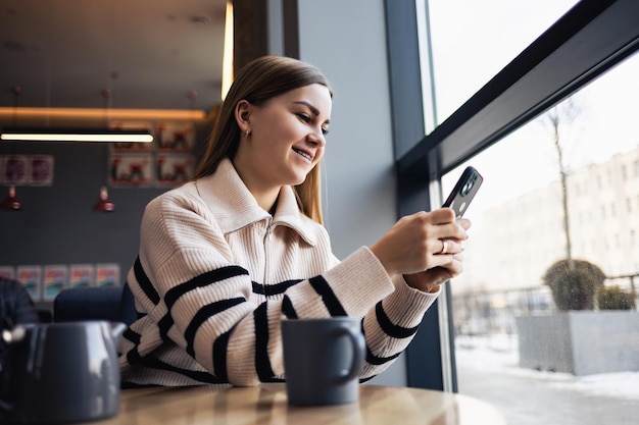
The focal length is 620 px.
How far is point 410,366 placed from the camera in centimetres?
205

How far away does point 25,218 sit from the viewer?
6.74 m

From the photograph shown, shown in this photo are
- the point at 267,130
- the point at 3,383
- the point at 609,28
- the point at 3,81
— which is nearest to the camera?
the point at 3,383

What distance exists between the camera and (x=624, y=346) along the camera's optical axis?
1.19 m

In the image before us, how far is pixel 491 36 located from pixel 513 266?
2.20 feet

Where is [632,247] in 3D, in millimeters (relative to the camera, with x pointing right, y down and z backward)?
(605, 67, -1192)

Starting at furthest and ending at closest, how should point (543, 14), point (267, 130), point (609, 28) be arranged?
point (543, 14) > point (267, 130) > point (609, 28)

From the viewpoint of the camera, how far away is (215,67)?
6.05m

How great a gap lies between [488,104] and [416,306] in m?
0.64

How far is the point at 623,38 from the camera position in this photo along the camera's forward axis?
111 centimetres

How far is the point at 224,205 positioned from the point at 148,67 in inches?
203

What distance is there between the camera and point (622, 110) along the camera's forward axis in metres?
1.24

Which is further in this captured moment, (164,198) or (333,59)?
(333,59)

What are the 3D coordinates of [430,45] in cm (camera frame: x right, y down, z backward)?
(40, -61, -224)

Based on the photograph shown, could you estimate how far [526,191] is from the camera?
1603 millimetres

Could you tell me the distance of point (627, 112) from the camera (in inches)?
48.2

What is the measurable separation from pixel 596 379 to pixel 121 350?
0.96 m

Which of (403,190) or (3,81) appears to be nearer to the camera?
(403,190)

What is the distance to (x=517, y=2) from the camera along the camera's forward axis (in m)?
1.63

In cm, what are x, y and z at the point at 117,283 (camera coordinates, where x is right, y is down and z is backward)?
(-219, 77, -669)

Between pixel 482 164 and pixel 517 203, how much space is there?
0.63 ft

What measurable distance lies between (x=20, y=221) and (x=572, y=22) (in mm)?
6749

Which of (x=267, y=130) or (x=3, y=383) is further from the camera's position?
(x=267, y=130)
